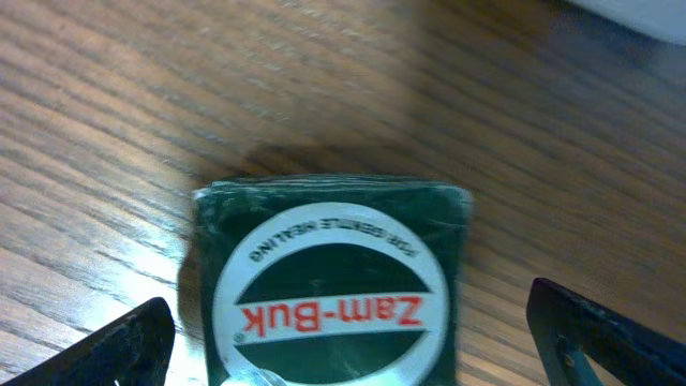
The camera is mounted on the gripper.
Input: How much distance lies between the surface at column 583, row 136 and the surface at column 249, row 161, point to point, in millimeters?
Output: 104 mm
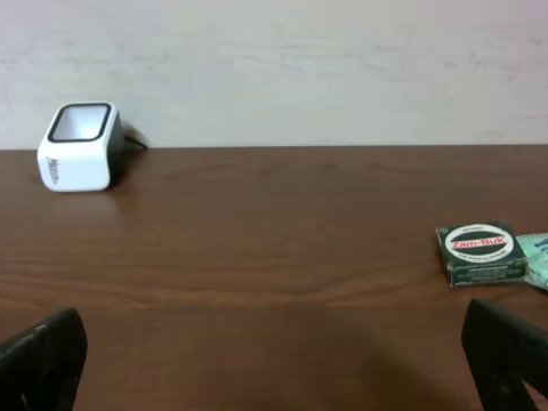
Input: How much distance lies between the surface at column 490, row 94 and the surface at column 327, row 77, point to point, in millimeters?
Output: 263 mm
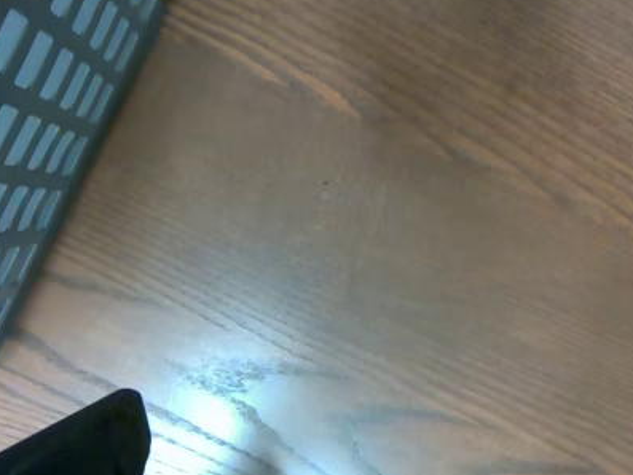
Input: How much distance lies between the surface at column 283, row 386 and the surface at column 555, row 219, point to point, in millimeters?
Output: 246 mm
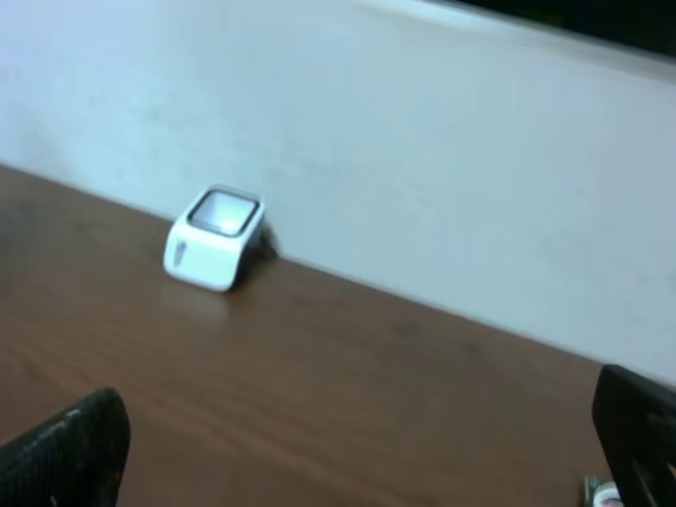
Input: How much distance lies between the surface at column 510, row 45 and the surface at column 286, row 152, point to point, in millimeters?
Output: 311 mm
